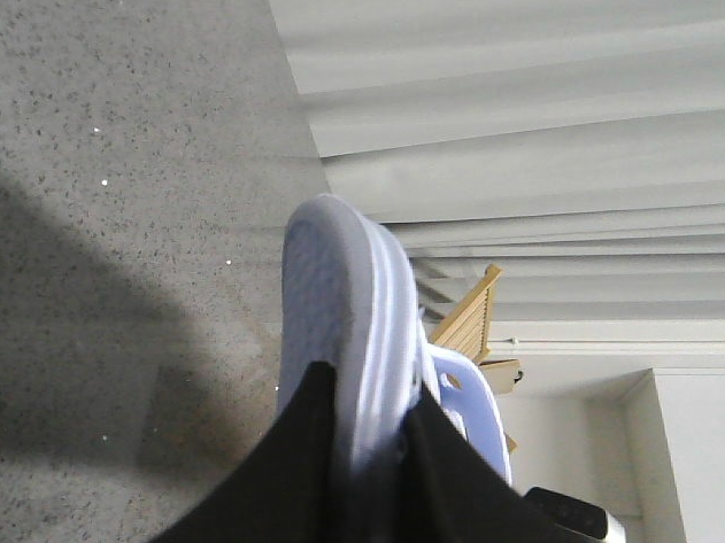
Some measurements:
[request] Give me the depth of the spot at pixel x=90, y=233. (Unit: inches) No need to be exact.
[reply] It's about 11 in away.
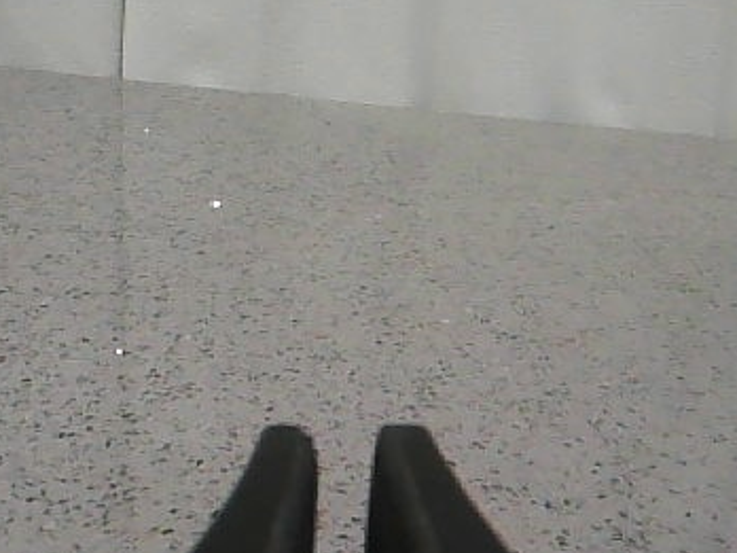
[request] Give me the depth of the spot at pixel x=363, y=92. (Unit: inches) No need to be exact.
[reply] It's about 24 in away.
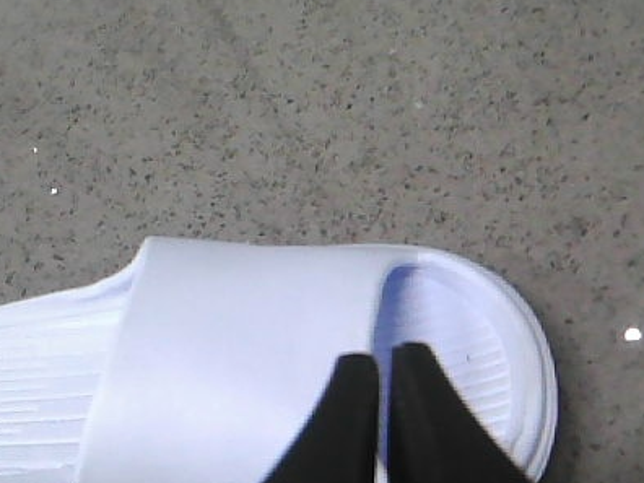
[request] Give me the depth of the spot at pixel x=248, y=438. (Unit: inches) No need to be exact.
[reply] It's about 9 in away.
